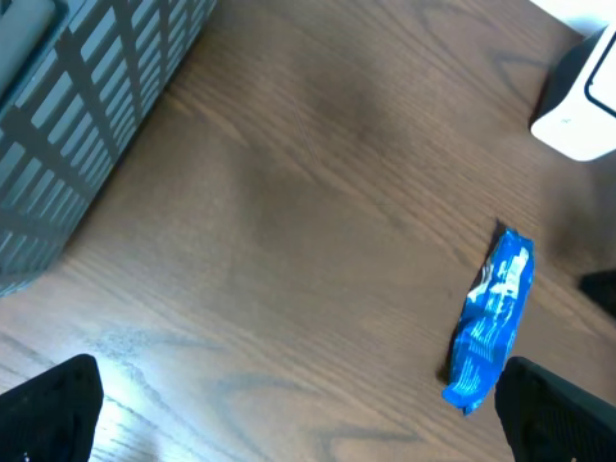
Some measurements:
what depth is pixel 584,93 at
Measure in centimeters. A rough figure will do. 44 centimeters or so.
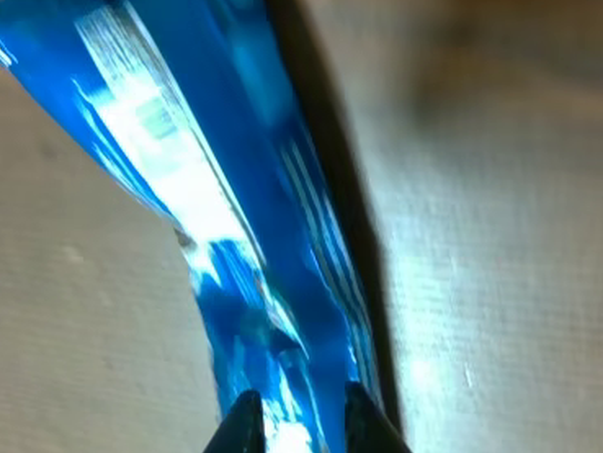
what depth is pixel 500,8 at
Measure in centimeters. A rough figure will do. 11 centimeters or so.
